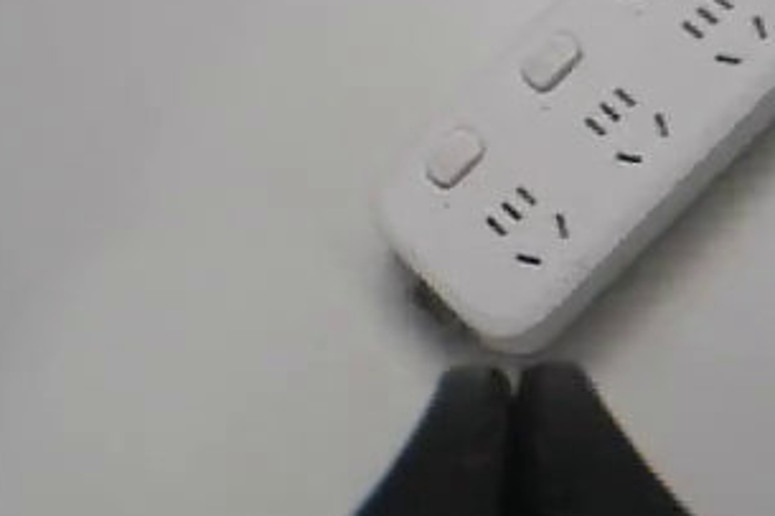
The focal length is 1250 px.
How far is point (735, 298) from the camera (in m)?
0.369
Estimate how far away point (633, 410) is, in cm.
36.4
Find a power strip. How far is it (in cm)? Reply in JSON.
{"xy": [565, 158], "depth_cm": 35.2}
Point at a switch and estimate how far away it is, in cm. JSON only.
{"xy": [456, 153], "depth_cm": 35.7}
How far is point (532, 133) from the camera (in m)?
0.358
